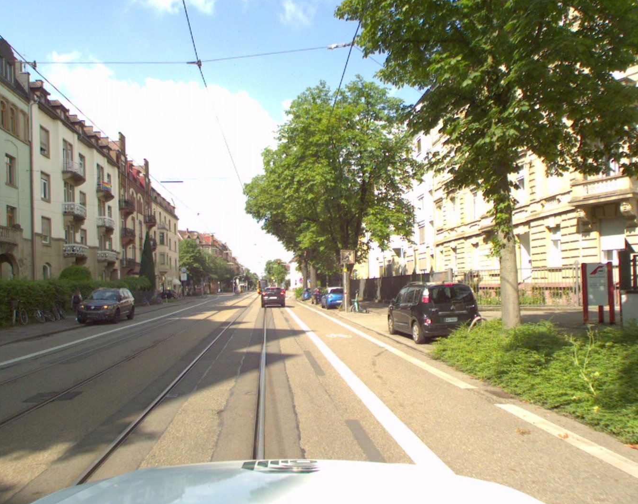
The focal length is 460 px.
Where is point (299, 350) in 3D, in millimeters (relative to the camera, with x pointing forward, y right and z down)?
(11058, -518, 2375)

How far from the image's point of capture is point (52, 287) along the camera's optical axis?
22379 mm

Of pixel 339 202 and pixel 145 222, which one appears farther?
pixel 145 222

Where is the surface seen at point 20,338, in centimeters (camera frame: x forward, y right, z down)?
(1492, -1043, 296)

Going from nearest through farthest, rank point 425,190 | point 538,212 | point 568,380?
point 568,380 < point 538,212 < point 425,190

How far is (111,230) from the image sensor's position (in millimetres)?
46983

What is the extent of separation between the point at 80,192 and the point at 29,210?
35.1 ft

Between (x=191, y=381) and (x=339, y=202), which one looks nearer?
(x=191, y=381)

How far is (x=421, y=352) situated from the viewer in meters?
11.1

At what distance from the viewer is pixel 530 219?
26.7 m

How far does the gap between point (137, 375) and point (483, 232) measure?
27.8m

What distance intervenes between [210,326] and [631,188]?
18.0m

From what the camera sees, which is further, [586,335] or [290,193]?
[290,193]

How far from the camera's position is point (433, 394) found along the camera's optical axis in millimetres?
6738

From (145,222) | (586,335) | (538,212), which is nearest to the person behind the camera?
(586,335)

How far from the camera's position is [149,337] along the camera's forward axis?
14142 millimetres

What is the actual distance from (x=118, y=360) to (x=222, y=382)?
12.1 ft

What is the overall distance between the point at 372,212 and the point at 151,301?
1111 inches

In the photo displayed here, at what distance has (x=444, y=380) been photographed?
780 cm

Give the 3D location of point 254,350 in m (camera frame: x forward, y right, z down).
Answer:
(11.04, -1.63, 2.40)

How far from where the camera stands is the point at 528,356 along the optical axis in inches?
297

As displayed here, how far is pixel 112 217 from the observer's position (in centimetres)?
5045

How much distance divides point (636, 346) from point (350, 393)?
11.7 ft
